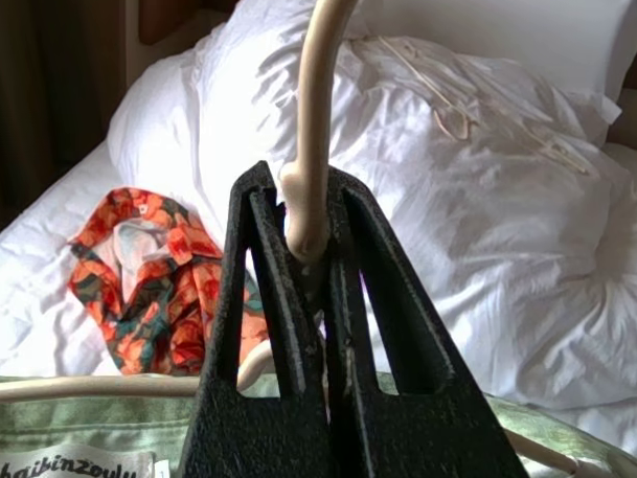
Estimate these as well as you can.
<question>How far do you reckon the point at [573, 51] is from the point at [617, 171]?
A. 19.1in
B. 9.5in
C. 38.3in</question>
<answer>B</answer>
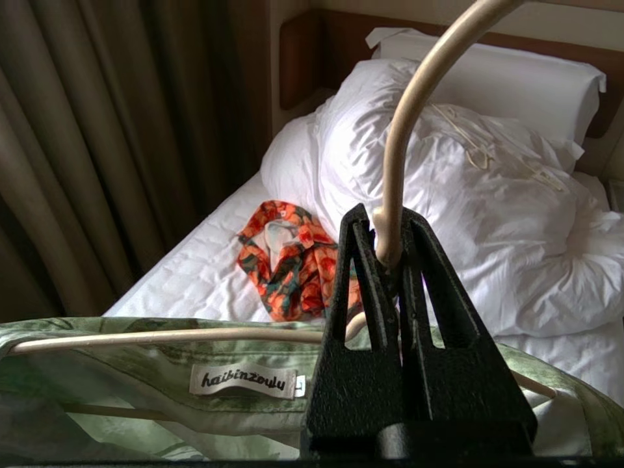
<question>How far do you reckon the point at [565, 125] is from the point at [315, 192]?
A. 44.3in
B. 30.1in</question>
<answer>B</answer>
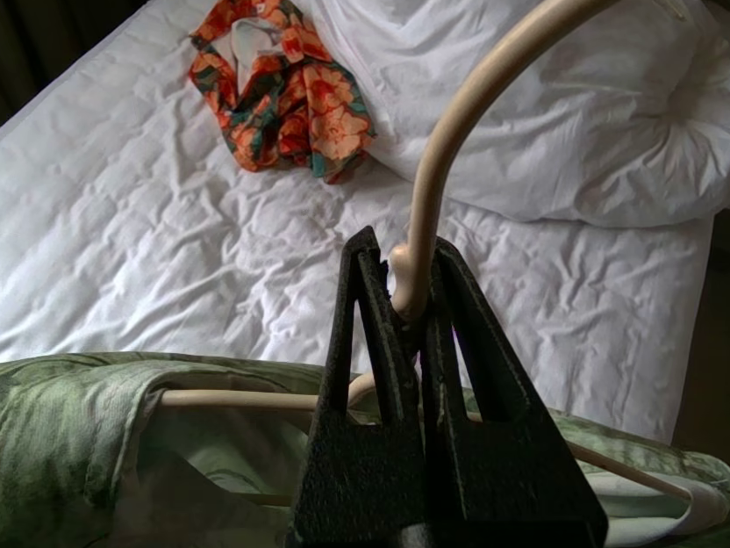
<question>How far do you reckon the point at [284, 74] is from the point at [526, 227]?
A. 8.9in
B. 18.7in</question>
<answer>B</answer>
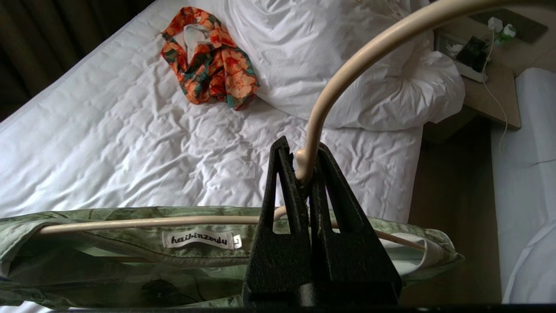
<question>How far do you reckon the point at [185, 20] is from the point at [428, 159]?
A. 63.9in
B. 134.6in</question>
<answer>A</answer>
